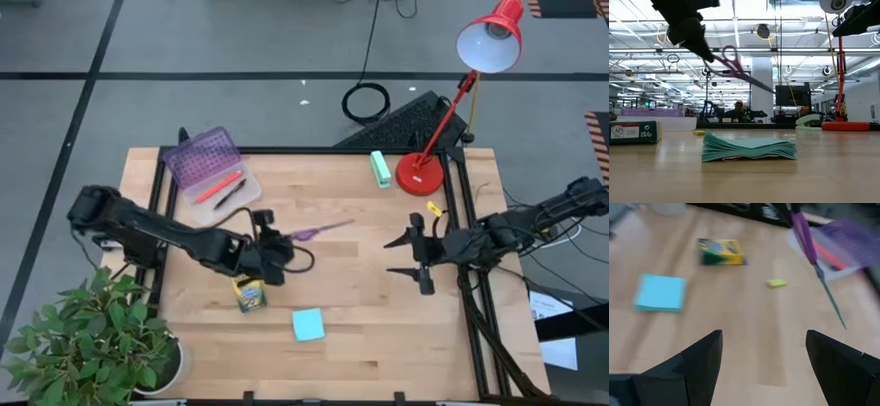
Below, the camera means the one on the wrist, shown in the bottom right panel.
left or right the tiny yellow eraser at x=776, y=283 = Right
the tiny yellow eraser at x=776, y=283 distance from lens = 17.6 inches
